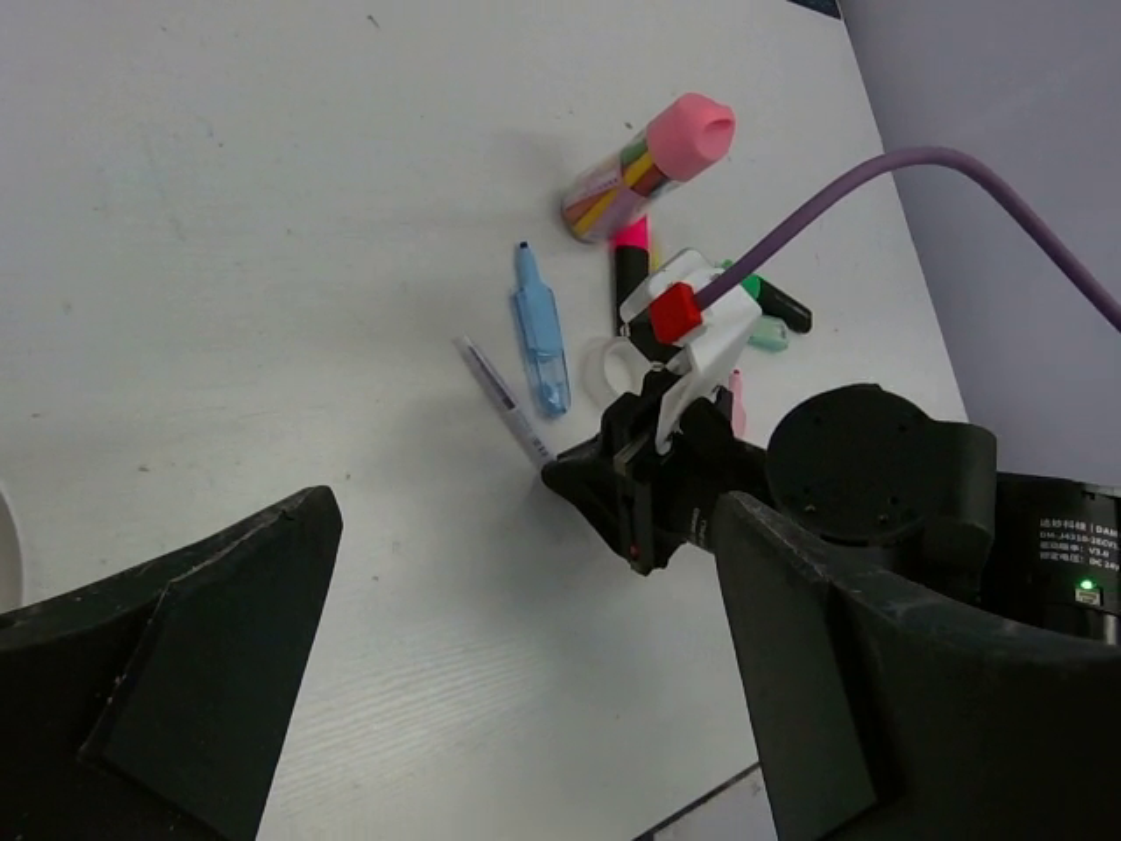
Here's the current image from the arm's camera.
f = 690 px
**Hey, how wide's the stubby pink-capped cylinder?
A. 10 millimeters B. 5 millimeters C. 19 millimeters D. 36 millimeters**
D

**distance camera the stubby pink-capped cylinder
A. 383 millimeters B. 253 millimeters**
A

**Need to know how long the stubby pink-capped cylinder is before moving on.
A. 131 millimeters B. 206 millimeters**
A

